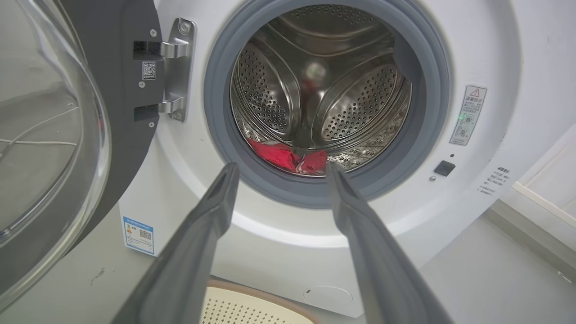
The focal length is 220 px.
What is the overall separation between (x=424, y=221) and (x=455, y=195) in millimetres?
63

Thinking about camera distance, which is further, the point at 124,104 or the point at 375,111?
the point at 375,111

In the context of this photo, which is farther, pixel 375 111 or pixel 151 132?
pixel 375 111

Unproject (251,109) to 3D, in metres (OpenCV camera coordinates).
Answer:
(-0.113, -0.150, 0.720)

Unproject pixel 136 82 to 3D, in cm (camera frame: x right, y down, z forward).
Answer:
(-16.6, -8.1, 24.1)

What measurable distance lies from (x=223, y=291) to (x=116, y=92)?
1.225ft

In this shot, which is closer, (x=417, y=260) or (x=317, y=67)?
(x=417, y=260)

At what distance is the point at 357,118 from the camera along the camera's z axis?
28.05 inches

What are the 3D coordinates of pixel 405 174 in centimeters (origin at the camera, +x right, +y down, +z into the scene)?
(18.5, 2.9, 34.4)

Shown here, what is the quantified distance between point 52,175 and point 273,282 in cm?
45.4

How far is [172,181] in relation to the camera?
386mm

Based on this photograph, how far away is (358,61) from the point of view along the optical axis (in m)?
0.621

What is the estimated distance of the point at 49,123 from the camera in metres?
0.193

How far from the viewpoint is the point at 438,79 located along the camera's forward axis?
271 millimetres

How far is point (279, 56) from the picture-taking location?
2.042ft

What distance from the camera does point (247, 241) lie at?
445mm

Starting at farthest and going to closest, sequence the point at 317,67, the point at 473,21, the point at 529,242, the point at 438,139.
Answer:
the point at 529,242
the point at 317,67
the point at 438,139
the point at 473,21

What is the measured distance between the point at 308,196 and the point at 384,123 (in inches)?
16.75

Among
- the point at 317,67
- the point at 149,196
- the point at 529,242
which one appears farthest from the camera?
the point at 529,242

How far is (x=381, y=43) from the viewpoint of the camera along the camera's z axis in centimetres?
58.7

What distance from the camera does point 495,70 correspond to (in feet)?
0.842

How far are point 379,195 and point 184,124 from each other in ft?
1.110

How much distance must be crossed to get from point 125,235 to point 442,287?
3.263 feet
